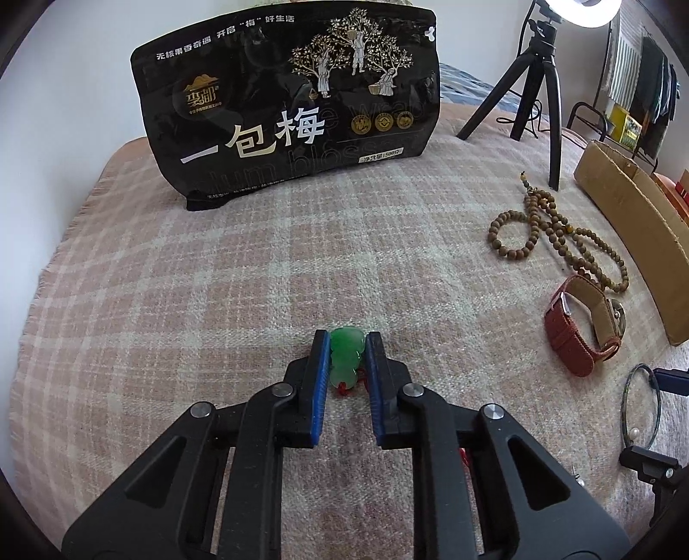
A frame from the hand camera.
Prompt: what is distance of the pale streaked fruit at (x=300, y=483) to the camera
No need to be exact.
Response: This image doesn't seem to have a pale streaked fruit in it.

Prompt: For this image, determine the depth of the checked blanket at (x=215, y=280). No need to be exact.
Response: 145 millimetres from the camera.

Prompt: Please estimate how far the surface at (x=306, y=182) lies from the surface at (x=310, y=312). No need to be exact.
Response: Just about 119 millimetres.

